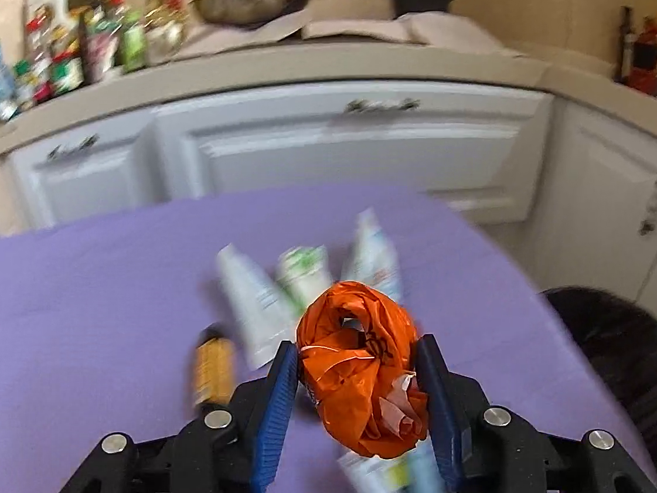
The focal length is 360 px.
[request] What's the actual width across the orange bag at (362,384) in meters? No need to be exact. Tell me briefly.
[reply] Something like 0.03 meters.
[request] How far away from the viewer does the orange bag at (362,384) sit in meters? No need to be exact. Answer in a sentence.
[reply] It's about 0.10 meters away.
